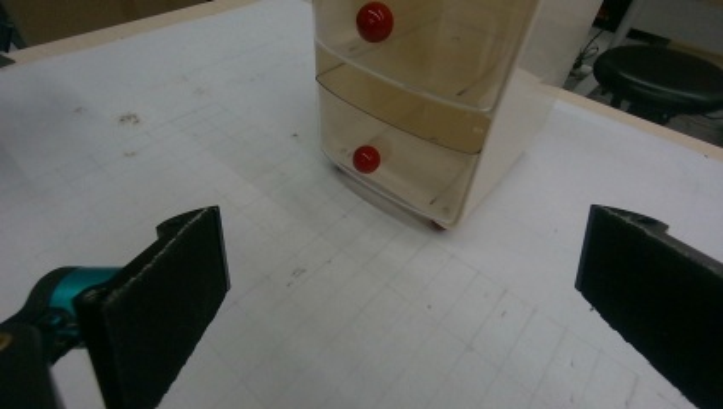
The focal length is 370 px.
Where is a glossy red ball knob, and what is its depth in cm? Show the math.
Position in the image: (375, 19)
Edge pixels: (357, 22), (393, 22)
Size in pixels = 393 − 357 = 36 px
Physical size ≈ 1.6 cm
Depth = focal length × physical size ÷ size in pixels = 370 × 1.6 ÷ 36 = 16.4 cm
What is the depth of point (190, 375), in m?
0.187
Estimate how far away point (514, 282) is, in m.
0.237
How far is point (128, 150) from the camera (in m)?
0.310
